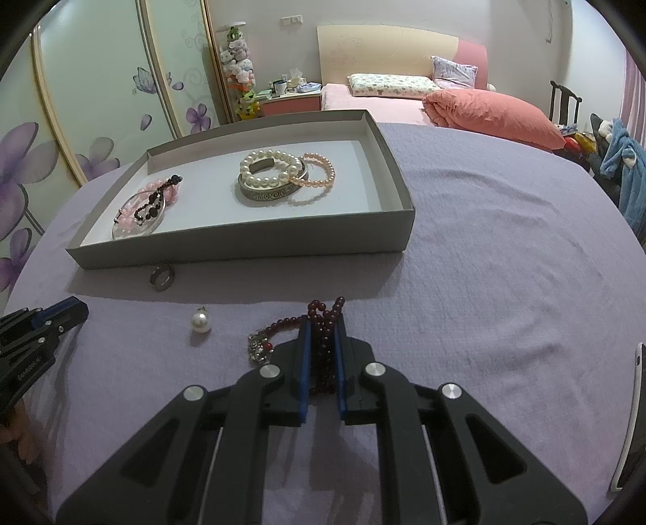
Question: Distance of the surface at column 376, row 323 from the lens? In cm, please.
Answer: 12.7 cm

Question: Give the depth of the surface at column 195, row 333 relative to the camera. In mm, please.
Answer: 130 mm

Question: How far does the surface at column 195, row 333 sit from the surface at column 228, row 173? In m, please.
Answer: 0.182 m

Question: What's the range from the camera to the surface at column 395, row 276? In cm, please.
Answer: 14.5 cm

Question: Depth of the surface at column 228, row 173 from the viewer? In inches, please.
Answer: 9.6 in

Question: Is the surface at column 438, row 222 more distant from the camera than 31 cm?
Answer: nope

